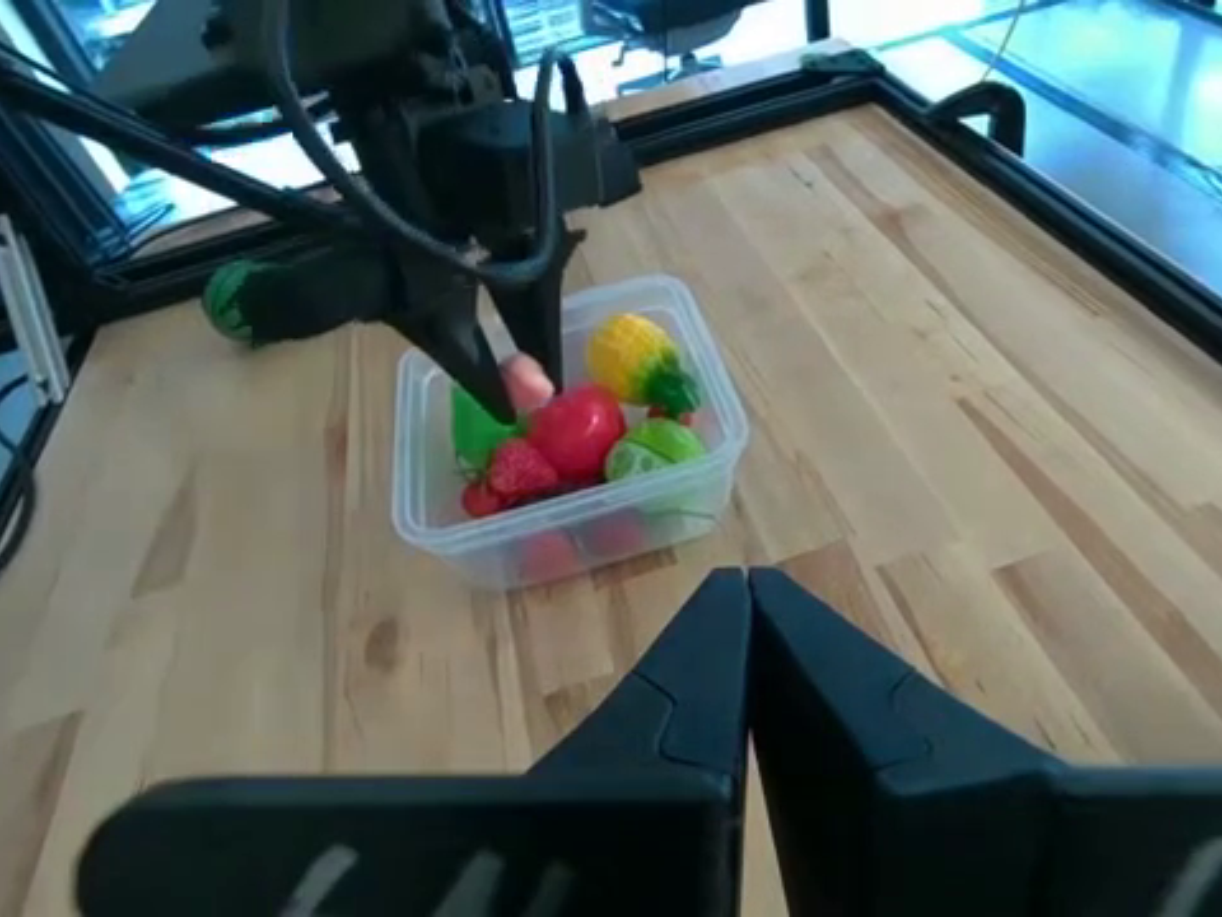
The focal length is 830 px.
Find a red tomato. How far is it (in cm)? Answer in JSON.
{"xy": [576, 429], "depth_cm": 43.1}
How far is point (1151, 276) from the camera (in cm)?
48.6
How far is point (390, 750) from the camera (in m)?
0.362
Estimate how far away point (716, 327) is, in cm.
54.6
